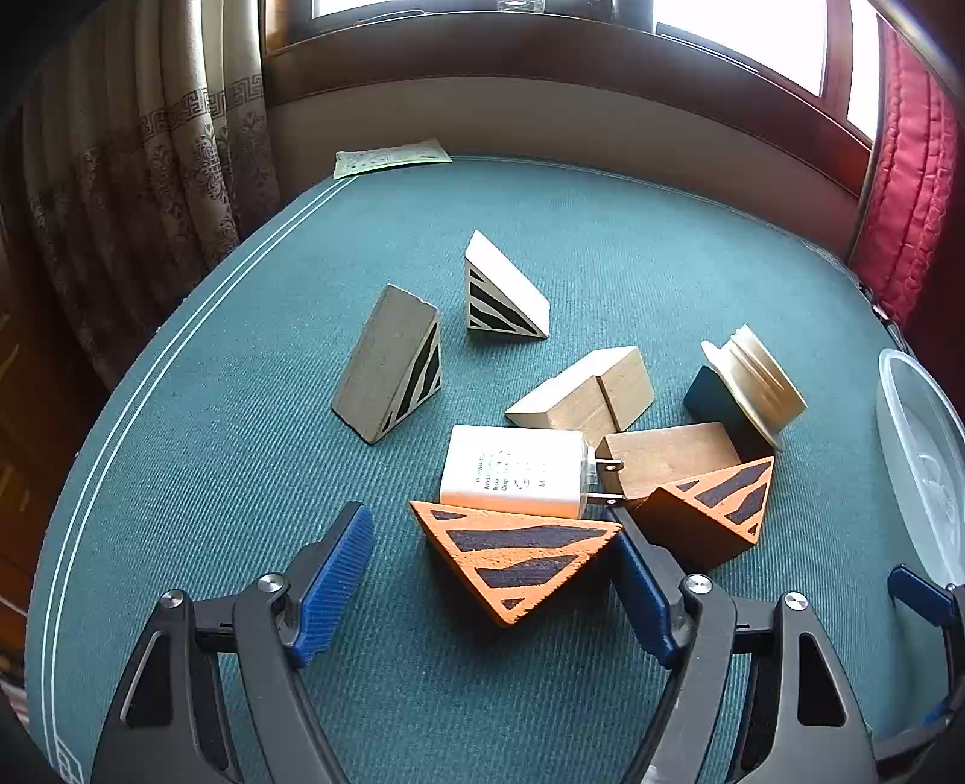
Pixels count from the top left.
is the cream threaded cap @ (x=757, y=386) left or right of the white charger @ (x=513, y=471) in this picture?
right
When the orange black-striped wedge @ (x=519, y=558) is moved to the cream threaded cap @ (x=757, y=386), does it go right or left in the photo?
right
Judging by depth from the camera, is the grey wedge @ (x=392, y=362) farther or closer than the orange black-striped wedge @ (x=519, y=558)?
farther
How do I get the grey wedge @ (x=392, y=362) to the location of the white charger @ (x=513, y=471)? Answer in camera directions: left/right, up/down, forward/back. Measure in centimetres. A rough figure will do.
right 4 / down 4 / back 2
